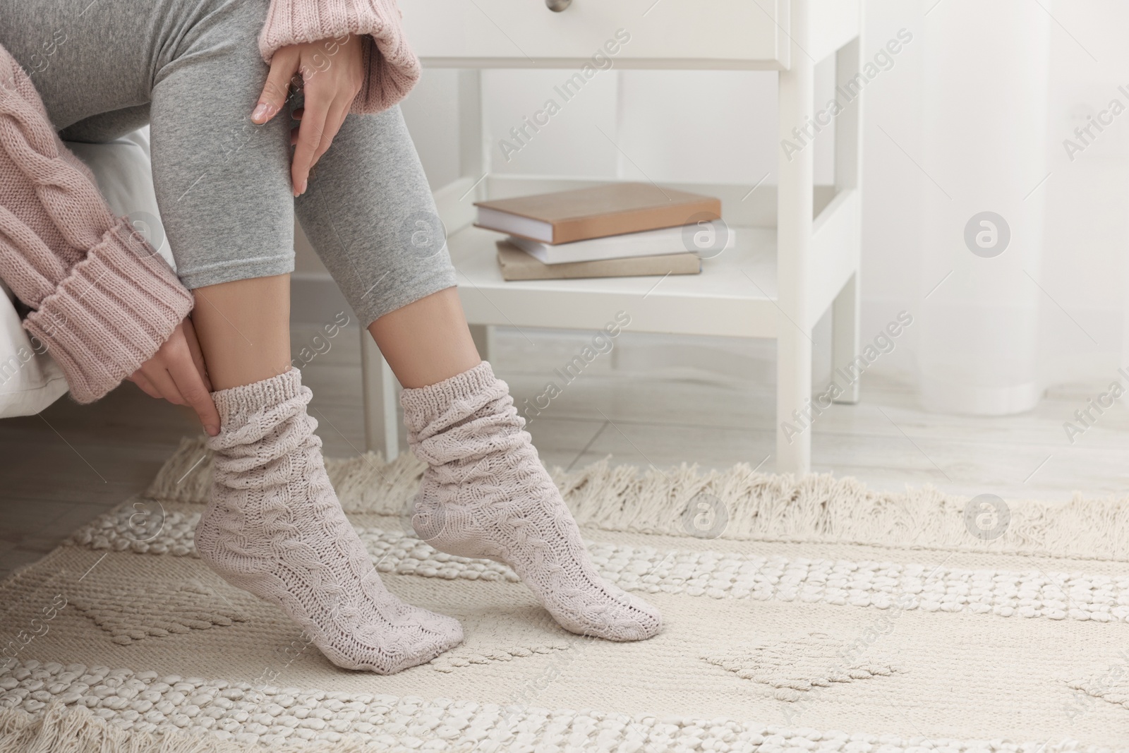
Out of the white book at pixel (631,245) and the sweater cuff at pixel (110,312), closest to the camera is the sweater cuff.
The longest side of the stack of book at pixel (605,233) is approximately 25 centimetres.
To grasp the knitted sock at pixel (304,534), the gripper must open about 10 centimetres.
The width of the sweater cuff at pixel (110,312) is 12 centimetres.
